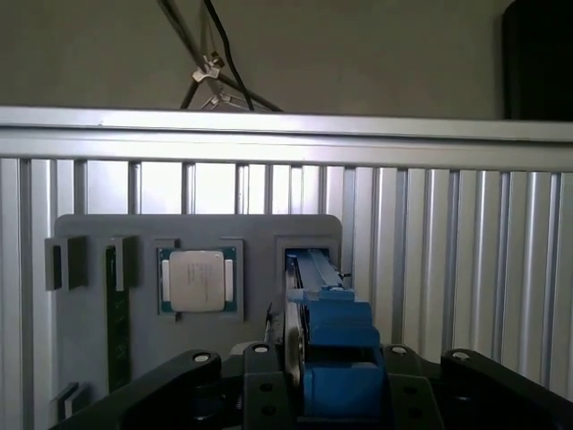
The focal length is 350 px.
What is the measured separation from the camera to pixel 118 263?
0.755 feet

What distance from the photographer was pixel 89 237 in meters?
0.248

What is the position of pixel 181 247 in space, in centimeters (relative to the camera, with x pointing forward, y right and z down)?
(24.9, -7.6, 2.2)

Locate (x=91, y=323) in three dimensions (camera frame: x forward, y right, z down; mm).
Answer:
(253, -143, 78)

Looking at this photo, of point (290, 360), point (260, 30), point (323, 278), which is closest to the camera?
point (290, 360)

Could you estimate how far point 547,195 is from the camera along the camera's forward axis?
0.884ft

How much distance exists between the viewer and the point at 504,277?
0.271 m

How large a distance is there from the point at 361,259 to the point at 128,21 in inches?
39.40

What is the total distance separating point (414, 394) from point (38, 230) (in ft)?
0.916

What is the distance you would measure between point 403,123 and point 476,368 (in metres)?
0.204

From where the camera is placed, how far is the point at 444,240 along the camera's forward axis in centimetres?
26.8

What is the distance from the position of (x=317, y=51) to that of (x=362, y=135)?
76.5cm

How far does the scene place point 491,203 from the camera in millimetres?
268

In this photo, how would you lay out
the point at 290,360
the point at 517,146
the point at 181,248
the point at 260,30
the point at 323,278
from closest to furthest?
1. the point at 290,360
2. the point at 323,278
3. the point at 181,248
4. the point at 517,146
5. the point at 260,30

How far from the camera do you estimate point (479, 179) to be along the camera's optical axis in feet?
0.878

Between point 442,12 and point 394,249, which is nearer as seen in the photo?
point 394,249

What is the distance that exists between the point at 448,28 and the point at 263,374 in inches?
43.81

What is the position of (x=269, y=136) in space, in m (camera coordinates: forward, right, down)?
(0.261, -0.014, -0.060)

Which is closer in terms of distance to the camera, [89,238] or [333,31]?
[89,238]

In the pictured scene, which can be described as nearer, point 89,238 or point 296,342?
point 296,342

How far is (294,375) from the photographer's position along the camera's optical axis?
3.95 inches

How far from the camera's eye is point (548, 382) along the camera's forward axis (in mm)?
275

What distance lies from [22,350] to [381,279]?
27.5cm
